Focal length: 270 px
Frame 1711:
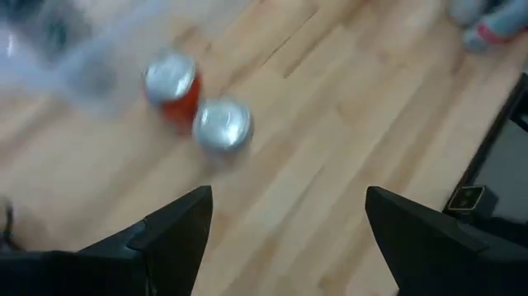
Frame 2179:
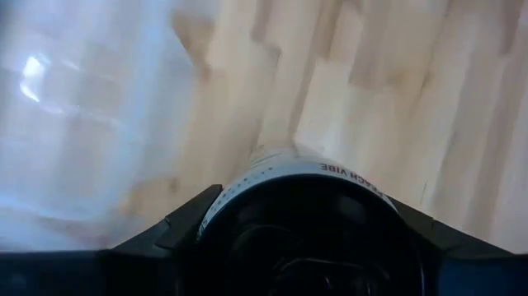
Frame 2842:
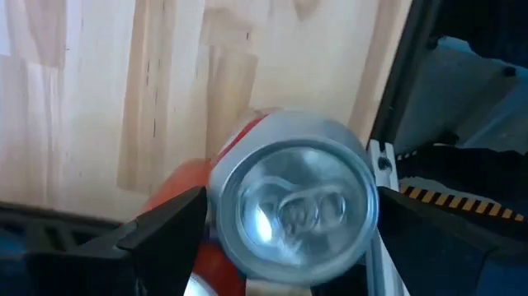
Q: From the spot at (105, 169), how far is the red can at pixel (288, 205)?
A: Roughly 17.8 centimeters
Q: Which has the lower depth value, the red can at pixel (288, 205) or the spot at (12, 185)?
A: The red can at pixel (288, 205)
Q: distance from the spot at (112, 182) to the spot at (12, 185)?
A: Roughly 7.7 centimeters
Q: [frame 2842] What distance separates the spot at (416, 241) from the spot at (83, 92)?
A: Roughly 22.2 centimeters
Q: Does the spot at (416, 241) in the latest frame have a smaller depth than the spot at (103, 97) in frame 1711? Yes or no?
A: Yes
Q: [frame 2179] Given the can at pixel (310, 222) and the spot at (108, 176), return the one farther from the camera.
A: The spot at (108, 176)
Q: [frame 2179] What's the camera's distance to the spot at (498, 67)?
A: Roughly 31.9 centimeters
